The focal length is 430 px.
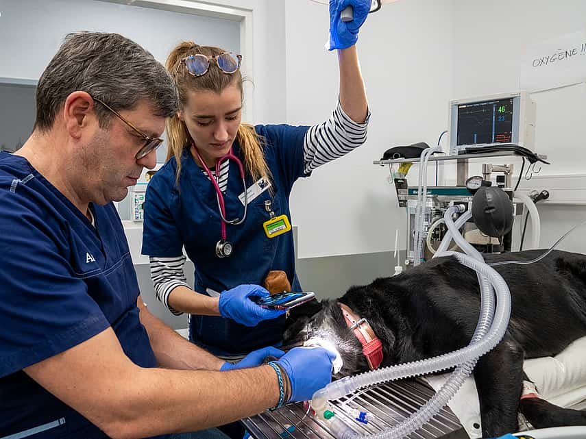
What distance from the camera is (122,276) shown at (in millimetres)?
1013

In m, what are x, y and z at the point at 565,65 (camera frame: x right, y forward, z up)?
(1.49, 2.34, 0.84)

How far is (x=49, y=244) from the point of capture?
74cm

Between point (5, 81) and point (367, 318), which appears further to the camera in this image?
point (5, 81)

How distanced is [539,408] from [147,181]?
6.58ft

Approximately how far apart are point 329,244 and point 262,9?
149 centimetres

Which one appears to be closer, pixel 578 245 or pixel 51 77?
pixel 51 77

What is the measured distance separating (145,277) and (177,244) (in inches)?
37.3

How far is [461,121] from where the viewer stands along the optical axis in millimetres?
2232

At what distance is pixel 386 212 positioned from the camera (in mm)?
2914

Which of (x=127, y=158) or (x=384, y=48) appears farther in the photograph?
(x=384, y=48)

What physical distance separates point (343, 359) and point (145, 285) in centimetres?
140

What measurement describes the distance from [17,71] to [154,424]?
253 centimetres

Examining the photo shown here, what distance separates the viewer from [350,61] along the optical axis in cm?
123

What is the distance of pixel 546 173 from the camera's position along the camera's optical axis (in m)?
2.44

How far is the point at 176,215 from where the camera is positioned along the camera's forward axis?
138 cm

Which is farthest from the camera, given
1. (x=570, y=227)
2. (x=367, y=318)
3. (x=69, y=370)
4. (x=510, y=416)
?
(x=570, y=227)

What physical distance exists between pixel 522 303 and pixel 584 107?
4.56 feet

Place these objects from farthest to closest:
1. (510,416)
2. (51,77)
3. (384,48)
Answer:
(384,48) > (510,416) > (51,77)

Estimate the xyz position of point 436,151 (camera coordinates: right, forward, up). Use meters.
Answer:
(0.76, 2.27, 0.36)

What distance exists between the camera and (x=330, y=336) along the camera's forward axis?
1.26m

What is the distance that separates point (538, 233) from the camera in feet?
6.66

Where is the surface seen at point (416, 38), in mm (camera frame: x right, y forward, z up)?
(851, 2953, 1254)
